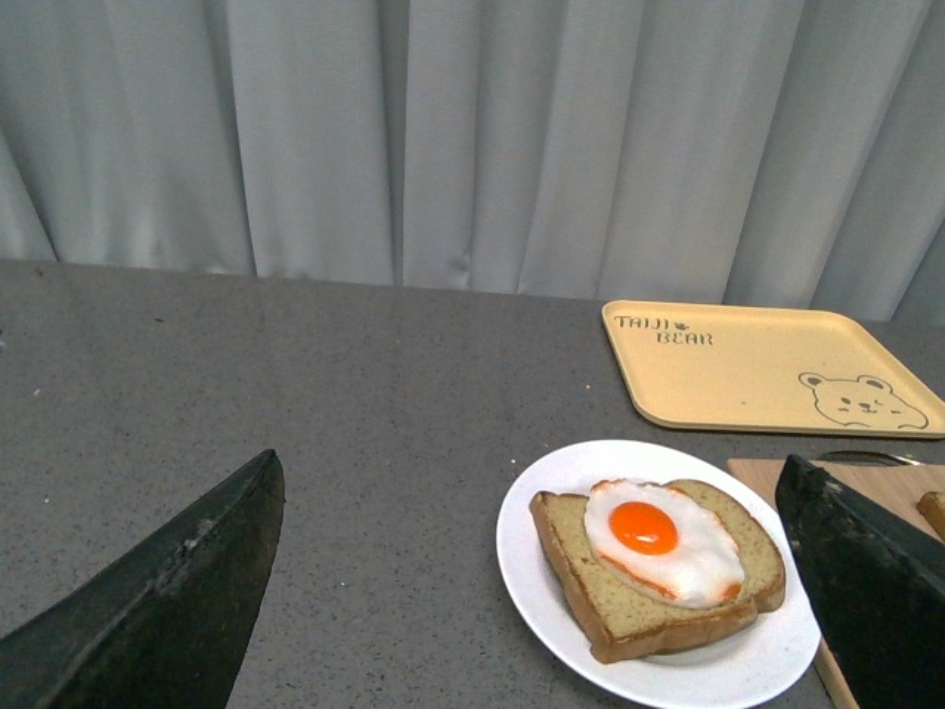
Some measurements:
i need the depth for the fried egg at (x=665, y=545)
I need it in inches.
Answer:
Its depth is about 13.4 in.
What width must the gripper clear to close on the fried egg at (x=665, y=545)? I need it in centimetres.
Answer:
Around 9.6 cm, I'd say.
